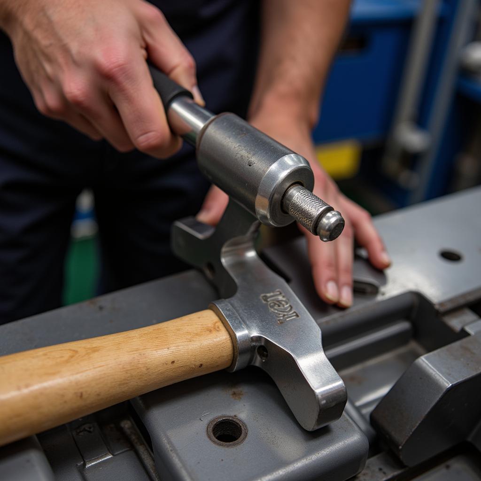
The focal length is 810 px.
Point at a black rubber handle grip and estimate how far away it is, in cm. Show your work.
Pixel: (166, 87)
Opposite edges: (148, 63), (191, 98)
Apparent size = √((191 − 148)² + (98 − 63)²) = 55 px
Actual size ≈ 4.0 cm
Depth = focal length × actual size / apparent size = 810 × 4.0 / 55 = 58.9 cm
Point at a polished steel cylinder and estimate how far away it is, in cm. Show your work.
Pixel: (254, 169)
Opposite edges: (170, 104), (339, 233)
Apparent size = √((339 − 170)² + (233 − 104)²) = 213 px
Actual size ≈ 13.5 cm
Depth = focal length × actual size / apparent size = 810 × 13.5 / 213 = 51.3 cm
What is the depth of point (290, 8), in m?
0.774
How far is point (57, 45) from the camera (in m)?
0.588
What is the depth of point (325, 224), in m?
0.485
